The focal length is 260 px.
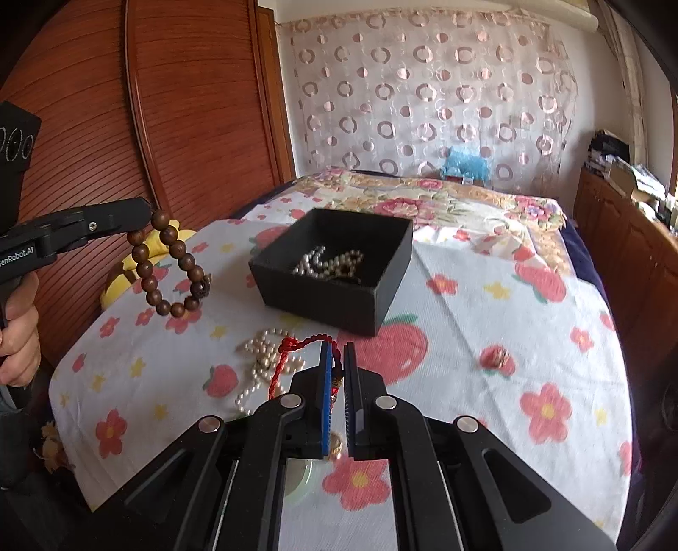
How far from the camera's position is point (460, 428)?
6.2 cm

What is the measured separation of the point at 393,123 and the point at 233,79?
50.77 inches

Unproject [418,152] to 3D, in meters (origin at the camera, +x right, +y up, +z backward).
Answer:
(0.629, 1.042, -1.783)

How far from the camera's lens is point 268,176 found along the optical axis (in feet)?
4.212

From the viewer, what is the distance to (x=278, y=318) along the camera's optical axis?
0.256 metres

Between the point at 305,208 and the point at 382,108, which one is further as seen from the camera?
the point at 382,108

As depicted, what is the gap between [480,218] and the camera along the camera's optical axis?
0.953 meters

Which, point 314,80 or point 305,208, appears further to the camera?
point 314,80

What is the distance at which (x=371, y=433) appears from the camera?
6.8 centimetres

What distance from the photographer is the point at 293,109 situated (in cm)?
191.2

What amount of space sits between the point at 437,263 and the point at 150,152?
0.956 metres

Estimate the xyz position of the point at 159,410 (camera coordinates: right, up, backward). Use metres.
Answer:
(-0.163, -0.114, -0.178)

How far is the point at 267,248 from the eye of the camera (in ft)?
0.840

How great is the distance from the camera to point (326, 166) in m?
2.178

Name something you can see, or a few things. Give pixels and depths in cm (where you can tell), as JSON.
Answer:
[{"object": "red twisted cord", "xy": [288, 345]}, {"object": "loose pearl necklace", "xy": [263, 360]}, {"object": "square black box", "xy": [334, 271], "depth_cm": 29.3}, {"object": "brown wooden bead bracelet", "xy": [169, 263]}]

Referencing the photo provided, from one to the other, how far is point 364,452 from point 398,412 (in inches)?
0.63

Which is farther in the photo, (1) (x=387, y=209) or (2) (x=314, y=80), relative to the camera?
(2) (x=314, y=80)

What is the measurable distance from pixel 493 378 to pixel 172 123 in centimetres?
112.9
